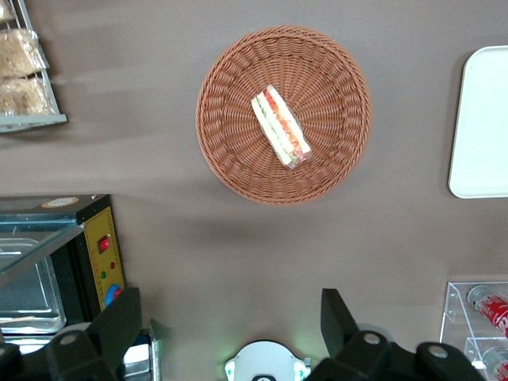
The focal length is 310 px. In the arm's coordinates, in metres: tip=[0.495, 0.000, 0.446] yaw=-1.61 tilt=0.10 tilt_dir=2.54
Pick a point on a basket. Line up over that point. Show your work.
Basket: at (231, 159)
Going straight down, the gripper lands at: (261, 164)
Error right in the image ≈ -0.055 m
Error up in the image ≈ 0.012 m
Image right, in the arm's axes = (cos(yaw), sin(yaw)) = (cos(-1.61), sin(-1.61)) = (-0.039, -0.999)
Image up, in the arm's axes = (-sin(yaw), cos(yaw)) = (0.999, -0.039)
Move = error right · image right + error up · image up = -0.055 · (-0.039, -0.999) + 0.012 · (0.999, -0.039) = (0.014, 0.054) m
Goal = tip + move = (0.495, 0.000) + (0.014, 0.054) = (0.509, 0.054) m
Length of the move = √(0.014² + 0.054²) = 0.056 m
Lined up before the move (within 0.02 m)? 0.056 ≥ 0.02, so no
